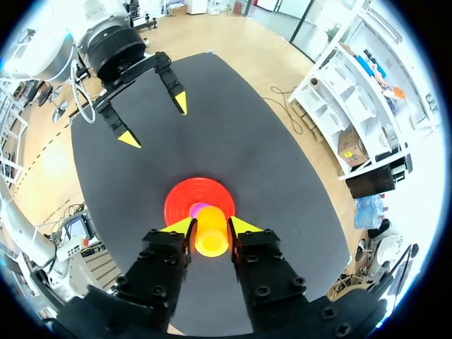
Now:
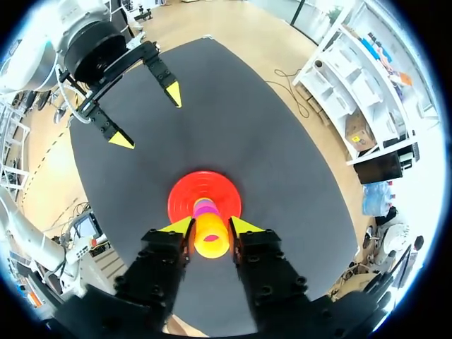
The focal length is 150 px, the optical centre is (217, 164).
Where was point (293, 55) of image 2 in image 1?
[290, 72]
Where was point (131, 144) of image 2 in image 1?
[138, 144]
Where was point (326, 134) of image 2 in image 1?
[319, 150]
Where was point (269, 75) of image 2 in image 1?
[266, 92]
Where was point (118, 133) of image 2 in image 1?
[127, 132]
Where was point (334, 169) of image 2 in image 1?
[326, 184]
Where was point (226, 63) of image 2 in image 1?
[226, 78]
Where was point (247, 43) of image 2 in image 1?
[246, 59]
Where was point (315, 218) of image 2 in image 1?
[306, 227]
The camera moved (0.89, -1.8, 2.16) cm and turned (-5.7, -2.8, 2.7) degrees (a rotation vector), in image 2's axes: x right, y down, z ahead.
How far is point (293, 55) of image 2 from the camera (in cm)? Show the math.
Match in image 1: (290, 72)
Lens distortion: too large to triangulate
Estimated depth ~ 140.2 cm
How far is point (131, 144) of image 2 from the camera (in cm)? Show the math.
Match in image 1: (138, 144)
Lens distortion: too large to triangulate
Estimated depth ~ 18.0 cm
